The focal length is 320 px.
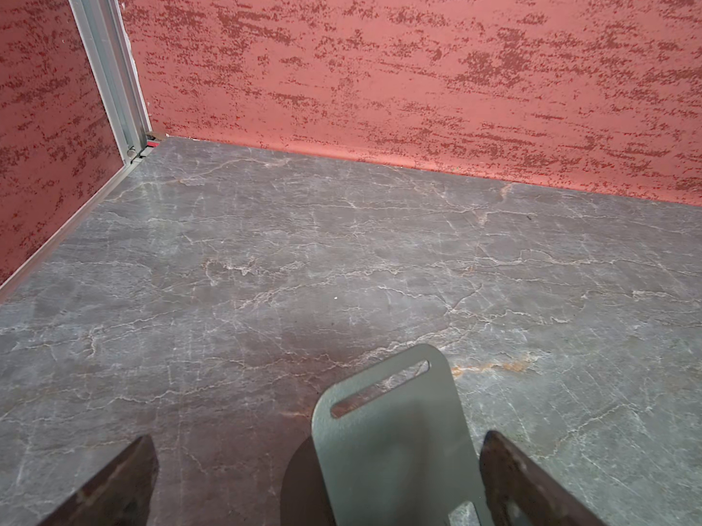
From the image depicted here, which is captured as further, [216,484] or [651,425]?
[651,425]

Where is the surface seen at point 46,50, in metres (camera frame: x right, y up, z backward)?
(-0.296, 0.193, -0.287)

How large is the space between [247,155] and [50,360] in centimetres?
27.9

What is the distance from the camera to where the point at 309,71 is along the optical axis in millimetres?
378

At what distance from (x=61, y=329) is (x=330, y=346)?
181 mm

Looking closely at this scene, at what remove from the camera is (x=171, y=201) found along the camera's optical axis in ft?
1.01

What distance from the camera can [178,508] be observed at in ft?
0.49

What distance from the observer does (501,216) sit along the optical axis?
370 millimetres

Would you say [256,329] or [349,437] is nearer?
[349,437]

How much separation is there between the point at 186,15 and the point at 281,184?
8.03 inches

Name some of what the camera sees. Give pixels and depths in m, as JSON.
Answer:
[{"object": "grey phone stand", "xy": [394, 459], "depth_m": 0.111}]

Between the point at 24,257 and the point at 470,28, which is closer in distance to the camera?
the point at 24,257

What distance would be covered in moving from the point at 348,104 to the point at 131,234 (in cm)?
28.1

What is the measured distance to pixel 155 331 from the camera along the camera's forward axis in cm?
21.0

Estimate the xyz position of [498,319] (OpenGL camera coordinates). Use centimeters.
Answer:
(11.3, -4.1, -26.7)

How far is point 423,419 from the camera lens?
0.12 m

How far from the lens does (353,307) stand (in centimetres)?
25.2

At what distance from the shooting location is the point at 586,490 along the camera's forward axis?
19.0 cm
